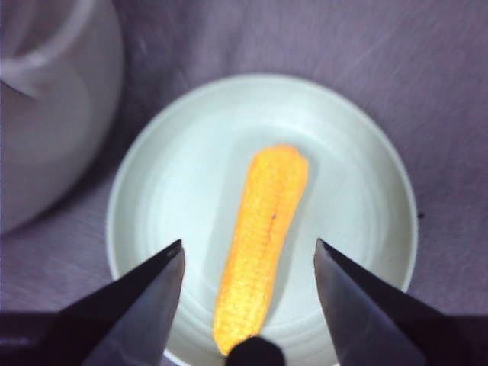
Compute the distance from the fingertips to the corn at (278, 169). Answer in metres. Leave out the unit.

0.089

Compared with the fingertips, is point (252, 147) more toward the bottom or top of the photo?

Top.

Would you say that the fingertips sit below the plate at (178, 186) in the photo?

Yes.

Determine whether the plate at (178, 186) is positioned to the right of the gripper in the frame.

No.

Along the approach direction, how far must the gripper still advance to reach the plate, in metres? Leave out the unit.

0.120

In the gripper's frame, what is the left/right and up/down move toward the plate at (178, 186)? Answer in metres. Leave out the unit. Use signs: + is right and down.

(-0.052, 0.022)

